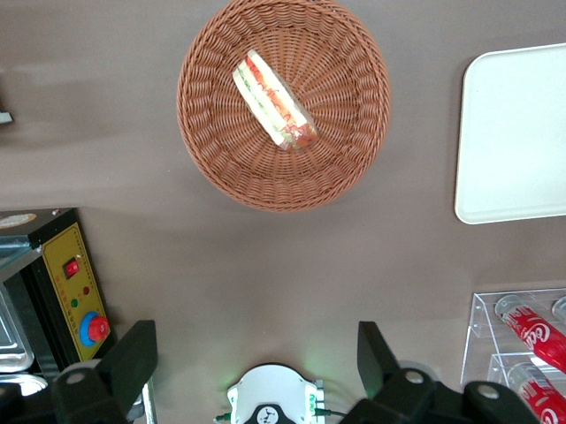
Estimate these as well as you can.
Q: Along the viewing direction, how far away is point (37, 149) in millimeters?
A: 547 mm
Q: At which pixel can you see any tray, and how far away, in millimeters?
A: (513, 132), 530 mm
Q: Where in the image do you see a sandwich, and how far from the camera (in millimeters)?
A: (272, 99), 424 mm
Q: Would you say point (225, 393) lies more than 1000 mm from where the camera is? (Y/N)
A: N
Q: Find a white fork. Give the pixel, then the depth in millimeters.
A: I don't see a white fork.
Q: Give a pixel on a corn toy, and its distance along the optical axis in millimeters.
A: This photo doesn't show any corn toy.
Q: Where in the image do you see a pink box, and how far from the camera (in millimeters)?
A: I can't see the pink box here.
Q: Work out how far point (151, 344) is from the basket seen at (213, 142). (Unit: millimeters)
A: 414 mm
